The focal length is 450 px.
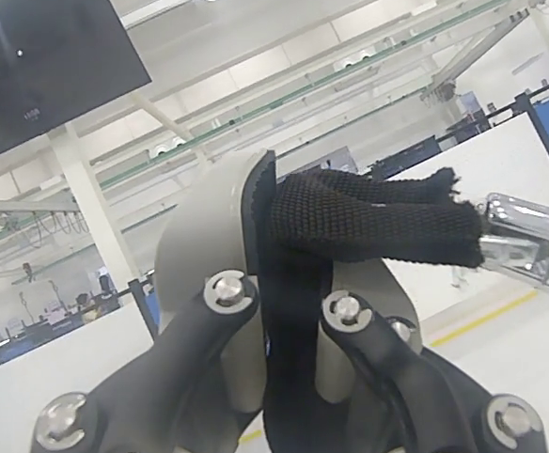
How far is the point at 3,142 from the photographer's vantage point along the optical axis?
306.0cm

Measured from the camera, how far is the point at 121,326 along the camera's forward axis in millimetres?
2966

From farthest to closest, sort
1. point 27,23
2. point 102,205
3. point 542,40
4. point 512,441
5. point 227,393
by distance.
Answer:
point 542,40 > point 102,205 > point 27,23 > point 227,393 > point 512,441

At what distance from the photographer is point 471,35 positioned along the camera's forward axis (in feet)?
18.342

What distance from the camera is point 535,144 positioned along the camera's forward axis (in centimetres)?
279.5

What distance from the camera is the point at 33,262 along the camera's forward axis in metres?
5.706

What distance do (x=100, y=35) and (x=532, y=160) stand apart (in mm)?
2905

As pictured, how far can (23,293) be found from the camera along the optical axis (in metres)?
5.646

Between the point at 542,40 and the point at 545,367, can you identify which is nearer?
the point at 545,367

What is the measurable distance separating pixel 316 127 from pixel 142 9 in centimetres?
259.9

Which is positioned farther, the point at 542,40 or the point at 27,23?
the point at 542,40

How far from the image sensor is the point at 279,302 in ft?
0.339

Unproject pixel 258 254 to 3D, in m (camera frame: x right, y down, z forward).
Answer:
(-0.004, 0.006, 0.104)

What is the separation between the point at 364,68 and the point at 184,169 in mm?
2634

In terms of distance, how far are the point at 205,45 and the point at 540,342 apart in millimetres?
4275

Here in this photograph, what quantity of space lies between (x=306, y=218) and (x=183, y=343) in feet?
0.123

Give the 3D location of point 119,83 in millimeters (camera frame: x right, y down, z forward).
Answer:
(-1025, -949, 2955)

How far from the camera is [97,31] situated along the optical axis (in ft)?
9.276

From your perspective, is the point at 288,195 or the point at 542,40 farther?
the point at 542,40

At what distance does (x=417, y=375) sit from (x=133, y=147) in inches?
235.88

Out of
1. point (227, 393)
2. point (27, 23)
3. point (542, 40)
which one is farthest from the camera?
point (542, 40)

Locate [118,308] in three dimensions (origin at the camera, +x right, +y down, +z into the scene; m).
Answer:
(-1.003, 0.529, 2.975)

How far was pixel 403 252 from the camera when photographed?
9.6 centimetres
